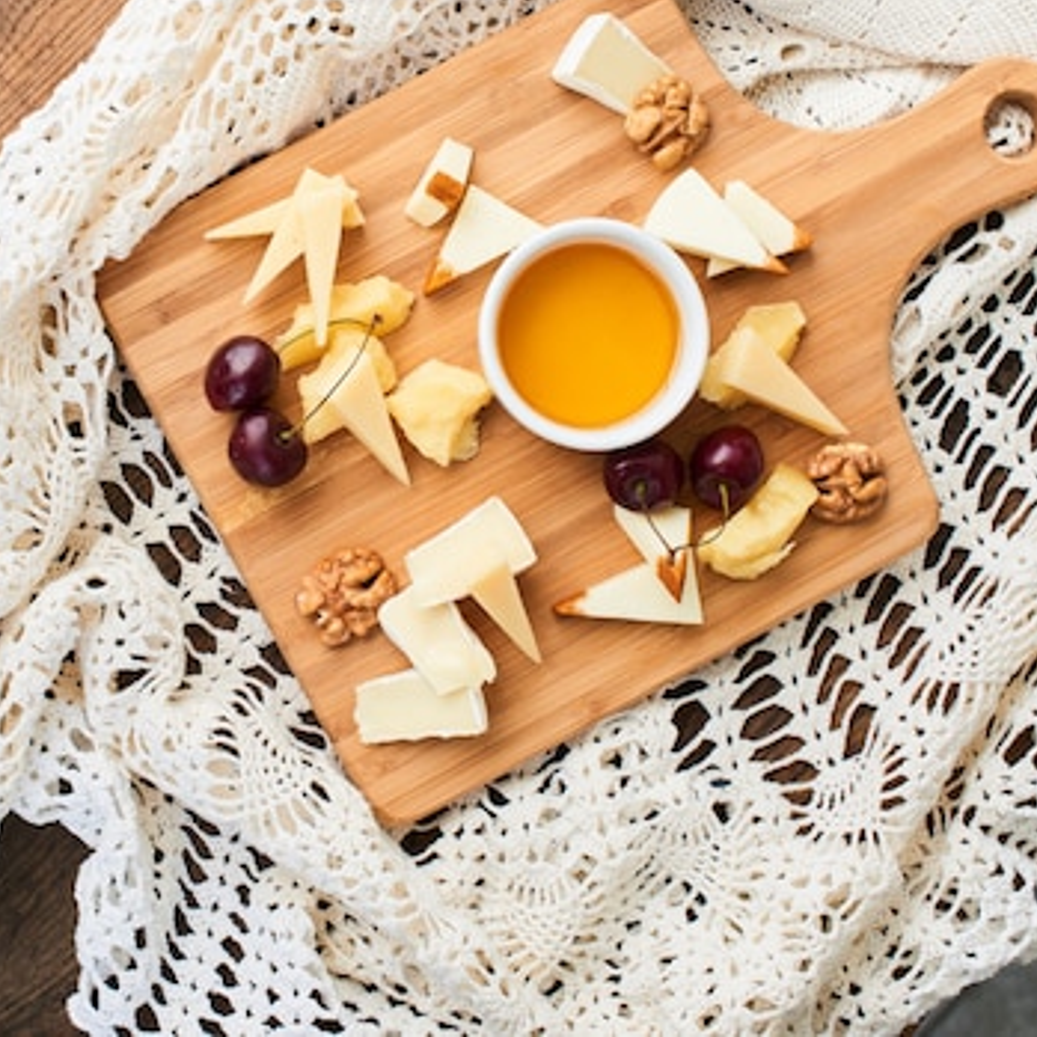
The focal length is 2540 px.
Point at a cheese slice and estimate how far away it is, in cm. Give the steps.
Location: (319, 251)
Edge pixels: (319, 191), (322, 346)
Apparent size = √((322 - 319)² + (346 - 191)²) = 155 px
Actual size ≈ 5.1 cm
Distance = focal length · actual size / apparent size = 2540 · 5.1 / 155 = 83.6 cm
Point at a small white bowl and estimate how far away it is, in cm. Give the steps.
Location: (684, 337)
Edge pixels: (554, 227), (643, 438)
Apparent size = √((643 - 554)² + (438 - 227)²) = 229 px
Actual size ≈ 7.5 cm
Distance = focal length · actual size / apparent size = 2540 · 7.5 / 229 = 83.2 cm
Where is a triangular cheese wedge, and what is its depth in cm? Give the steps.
Location: (637, 598)
Edge pixels: (554, 607), (699, 598)
Apparent size = √((699 - 554)² + (607 - 598)²) = 145 px
Actual size ≈ 4.9 cm
Distance = focal length · actual size / apparent size = 2540 · 4.9 / 145 = 85.8 cm
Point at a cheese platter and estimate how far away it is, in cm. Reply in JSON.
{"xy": [536, 476], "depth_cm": 85.5}
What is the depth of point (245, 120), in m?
0.86
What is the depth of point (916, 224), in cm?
85.6
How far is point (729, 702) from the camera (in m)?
0.87
